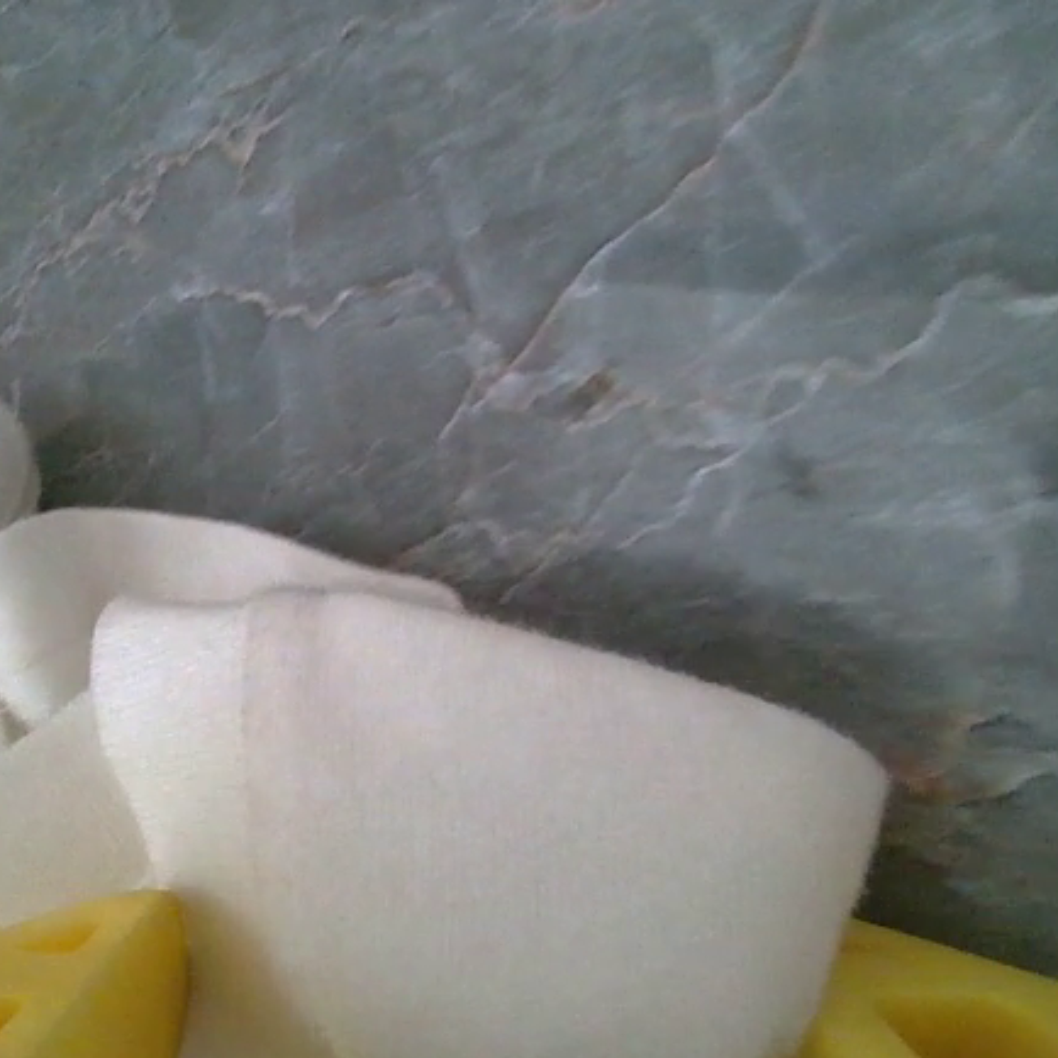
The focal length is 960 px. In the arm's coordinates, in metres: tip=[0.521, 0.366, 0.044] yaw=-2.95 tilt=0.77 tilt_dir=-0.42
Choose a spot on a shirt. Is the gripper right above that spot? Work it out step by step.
Shirt: pixel (481, 781)
Going straight down, the gripper lands at: (445, 935)
Gap right in the picture ≈ 0.012 m
Gap up in the picture ≈ 0.020 m
Picture right, in the arm's axes = (cos(yaw), sin(yaw)) = (cos(-2.95), sin(-2.95)) = (-0.982, -0.190)
Picture up, in the arm's axes = (-sin(yaw), cos(yaw)) = (0.190, -0.982)
Move = gap right × picture right + gap up × picture up = 0.012 × (-0.982, -0.190) + 0.020 × (0.190, -0.982) = (-0.008, -0.022) m
Goal = tip + move = (0.521, 0.366) + (-0.008, -0.022) = (0.513, 0.344) m
Length of the move = √((-0.008)² + (-0.022)²) = 0.023 m
Lined up (within 0.02 m)? 0.023 ≥ 0.02, so no
